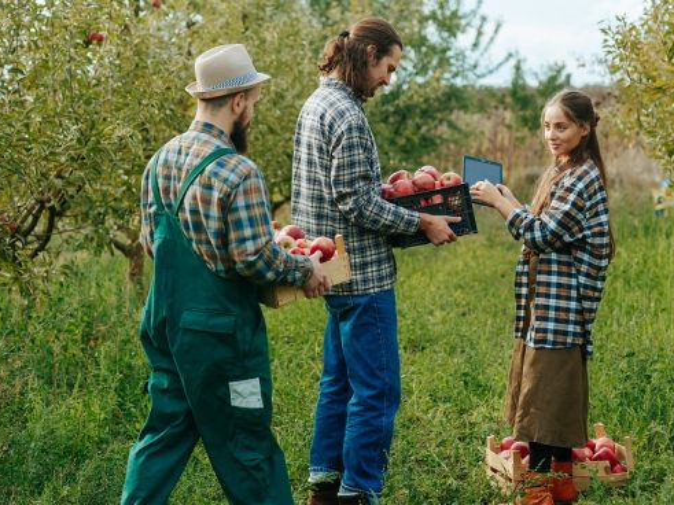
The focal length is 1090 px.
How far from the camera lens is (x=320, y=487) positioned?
185 inches

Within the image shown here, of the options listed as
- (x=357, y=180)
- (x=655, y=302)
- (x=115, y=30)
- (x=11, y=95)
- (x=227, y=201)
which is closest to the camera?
(x=227, y=201)

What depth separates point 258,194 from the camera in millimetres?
3558

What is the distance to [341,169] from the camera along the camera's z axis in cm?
432

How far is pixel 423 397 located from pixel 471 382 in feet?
1.17

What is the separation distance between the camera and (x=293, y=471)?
16.6 ft

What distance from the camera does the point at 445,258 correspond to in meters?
11.8

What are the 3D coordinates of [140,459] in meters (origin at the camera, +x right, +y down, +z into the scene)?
(-0.68, 0.72, 3.76)

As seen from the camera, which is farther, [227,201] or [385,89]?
[385,89]

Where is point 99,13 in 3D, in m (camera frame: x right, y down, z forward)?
(-1.41, -1.42, 6.43)

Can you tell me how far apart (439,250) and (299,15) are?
3099 millimetres

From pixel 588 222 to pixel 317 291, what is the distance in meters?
1.28

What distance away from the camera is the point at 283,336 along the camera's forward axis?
786cm

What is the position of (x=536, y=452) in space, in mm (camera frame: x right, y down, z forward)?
(829, 832, 4581)

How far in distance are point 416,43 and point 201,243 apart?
12396 mm

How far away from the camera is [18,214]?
5829 millimetres

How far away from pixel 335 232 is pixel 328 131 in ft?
1.36

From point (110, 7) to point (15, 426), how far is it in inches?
110

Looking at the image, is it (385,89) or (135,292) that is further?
(385,89)

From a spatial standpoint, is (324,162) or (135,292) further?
(135,292)

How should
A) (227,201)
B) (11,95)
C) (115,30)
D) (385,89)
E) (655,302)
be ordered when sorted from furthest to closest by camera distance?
1. (385,89)
2. (655,302)
3. (115,30)
4. (11,95)
5. (227,201)

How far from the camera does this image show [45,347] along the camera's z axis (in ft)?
20.5

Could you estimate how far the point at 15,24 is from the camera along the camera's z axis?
5.43 m
